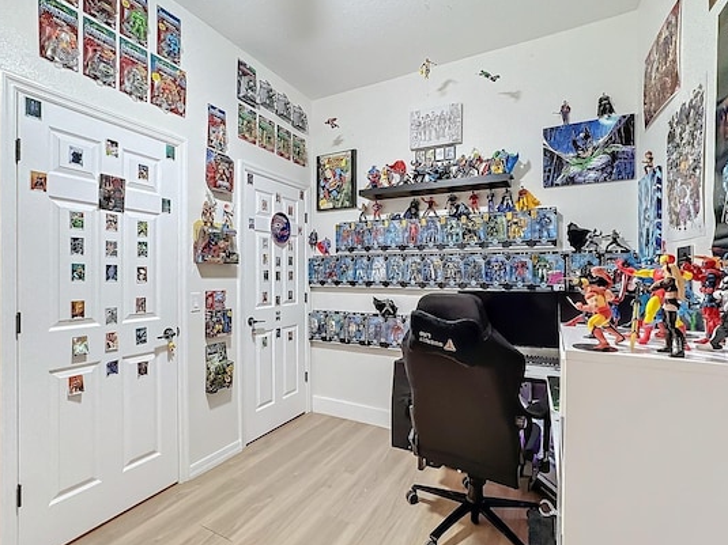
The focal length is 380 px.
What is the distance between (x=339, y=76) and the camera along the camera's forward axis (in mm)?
3193

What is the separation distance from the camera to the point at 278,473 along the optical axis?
248 centimetres

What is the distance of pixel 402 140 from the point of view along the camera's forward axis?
10.6 feet

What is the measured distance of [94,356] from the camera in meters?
1.88

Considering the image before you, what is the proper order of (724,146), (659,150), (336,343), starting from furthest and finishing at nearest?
(336,343) > (659,150) > (724,146)

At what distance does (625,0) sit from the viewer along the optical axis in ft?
7.79

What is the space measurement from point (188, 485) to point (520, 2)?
3608 millimetres

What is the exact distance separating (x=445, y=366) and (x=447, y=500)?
1.04 m

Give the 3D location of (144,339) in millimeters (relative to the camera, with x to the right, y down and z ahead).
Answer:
(-1269, 383, 2126)

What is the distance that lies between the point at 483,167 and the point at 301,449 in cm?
248

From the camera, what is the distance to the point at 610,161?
8.41 feet

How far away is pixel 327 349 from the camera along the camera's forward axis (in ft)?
11.6

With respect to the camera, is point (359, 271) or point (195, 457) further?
point (359, 271)

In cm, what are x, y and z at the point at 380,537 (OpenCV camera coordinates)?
(7, 131, 191)

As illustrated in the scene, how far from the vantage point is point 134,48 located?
6.71ft

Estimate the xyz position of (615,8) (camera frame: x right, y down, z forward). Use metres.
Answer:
(1.57, -1.66, 2.45)

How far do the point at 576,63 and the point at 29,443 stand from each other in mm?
3831

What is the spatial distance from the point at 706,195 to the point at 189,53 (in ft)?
9.05

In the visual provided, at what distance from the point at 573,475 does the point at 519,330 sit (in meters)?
1.72

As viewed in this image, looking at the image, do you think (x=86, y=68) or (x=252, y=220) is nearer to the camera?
(x=86, y=68)

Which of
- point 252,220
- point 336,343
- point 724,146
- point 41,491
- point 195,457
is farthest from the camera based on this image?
point 336,343

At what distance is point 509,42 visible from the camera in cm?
280

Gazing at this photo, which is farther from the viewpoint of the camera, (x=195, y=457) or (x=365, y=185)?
(x=365, y=185)
